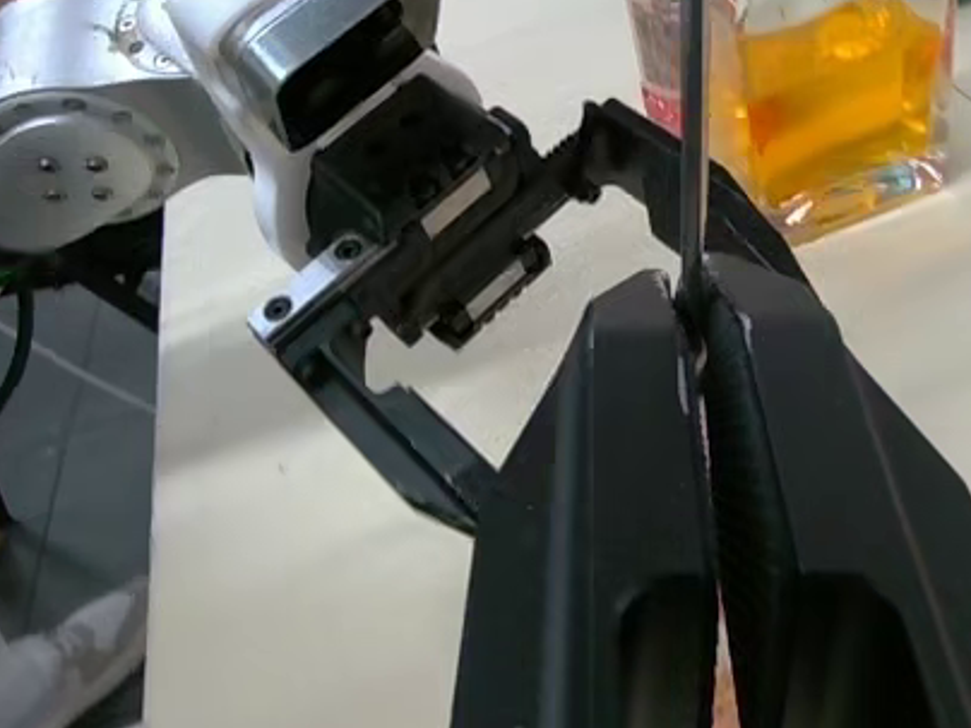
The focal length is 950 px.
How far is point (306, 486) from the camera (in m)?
0.34
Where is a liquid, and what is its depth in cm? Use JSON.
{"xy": [842, 87], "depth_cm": 35.9}
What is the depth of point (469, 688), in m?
0.06
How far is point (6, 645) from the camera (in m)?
1.04
